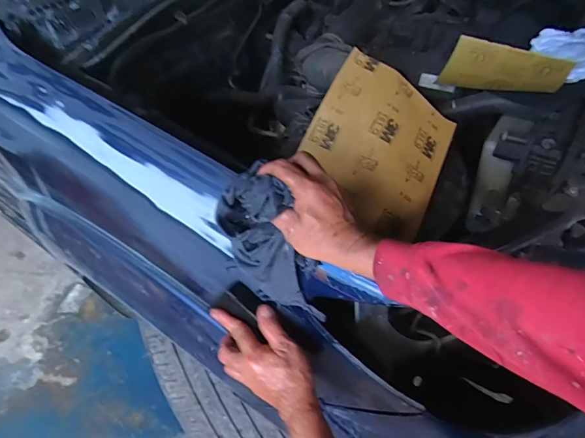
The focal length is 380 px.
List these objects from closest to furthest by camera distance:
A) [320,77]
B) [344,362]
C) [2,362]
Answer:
[344,362]
[320,77]
[2,362]

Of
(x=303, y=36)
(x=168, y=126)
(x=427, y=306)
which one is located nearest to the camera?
(x=427, y=306)

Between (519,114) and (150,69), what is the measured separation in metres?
0.850

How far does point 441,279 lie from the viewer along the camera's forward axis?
322mm

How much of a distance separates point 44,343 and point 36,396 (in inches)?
9.75

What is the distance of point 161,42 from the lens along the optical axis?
0.964 metres

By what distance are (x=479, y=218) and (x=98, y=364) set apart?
1.649 meters

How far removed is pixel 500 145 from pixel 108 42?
2.464ft

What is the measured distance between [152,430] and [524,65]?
1.691 meters

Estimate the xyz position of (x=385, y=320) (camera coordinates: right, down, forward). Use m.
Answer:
(0.149, 0.162, 0.599)

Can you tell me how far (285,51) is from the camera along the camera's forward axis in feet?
3.601

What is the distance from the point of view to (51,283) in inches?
82.26

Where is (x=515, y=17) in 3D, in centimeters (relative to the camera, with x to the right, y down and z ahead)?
(52.0, -46.9, 85.5)

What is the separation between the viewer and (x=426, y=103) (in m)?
0.657

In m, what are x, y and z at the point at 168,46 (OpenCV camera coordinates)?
(-0.305, -0.430, 0.976)

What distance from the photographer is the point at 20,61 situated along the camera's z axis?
25.70 inches

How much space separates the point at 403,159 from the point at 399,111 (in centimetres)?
8.4

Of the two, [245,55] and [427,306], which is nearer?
[427,306]

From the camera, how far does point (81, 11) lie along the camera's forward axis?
0.762 meters

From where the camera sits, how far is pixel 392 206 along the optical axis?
58.5 centimetres

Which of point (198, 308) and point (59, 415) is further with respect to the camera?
point (59, 415)

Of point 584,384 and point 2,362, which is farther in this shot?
point 2,362

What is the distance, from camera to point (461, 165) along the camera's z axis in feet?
2.251
